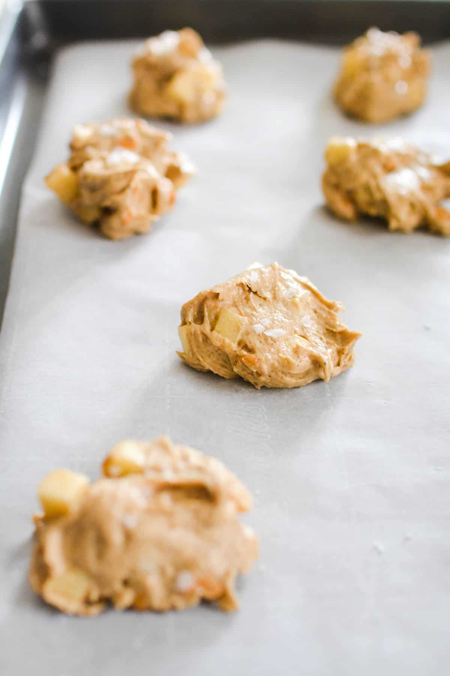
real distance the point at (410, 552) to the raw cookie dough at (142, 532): 2.6 in
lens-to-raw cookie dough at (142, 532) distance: 8.7 in
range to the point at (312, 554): 9.2 in
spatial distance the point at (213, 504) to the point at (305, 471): 1.3 in
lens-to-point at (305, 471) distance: 9.8 in
